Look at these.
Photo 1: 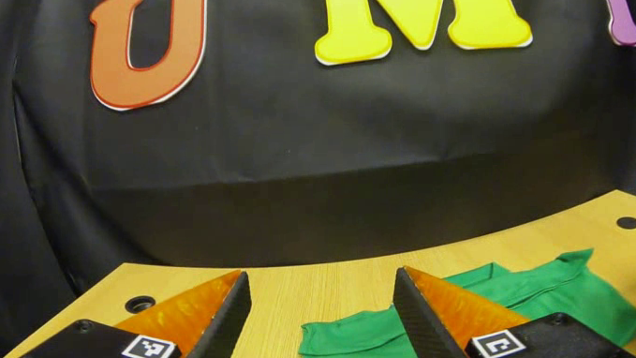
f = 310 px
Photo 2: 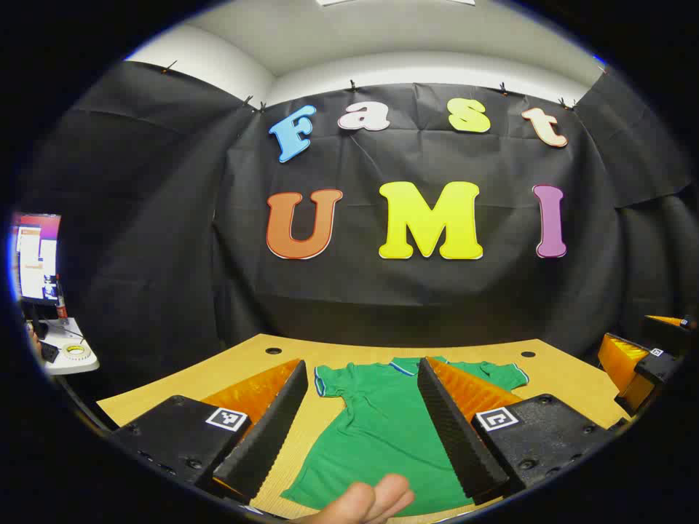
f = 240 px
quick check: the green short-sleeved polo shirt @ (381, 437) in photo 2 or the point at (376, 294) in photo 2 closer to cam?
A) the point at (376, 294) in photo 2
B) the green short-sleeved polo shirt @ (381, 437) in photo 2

B

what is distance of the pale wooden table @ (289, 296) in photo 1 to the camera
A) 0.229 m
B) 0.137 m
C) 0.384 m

C

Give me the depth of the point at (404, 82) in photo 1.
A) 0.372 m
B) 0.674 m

A

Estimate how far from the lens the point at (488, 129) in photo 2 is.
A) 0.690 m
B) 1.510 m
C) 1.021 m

A

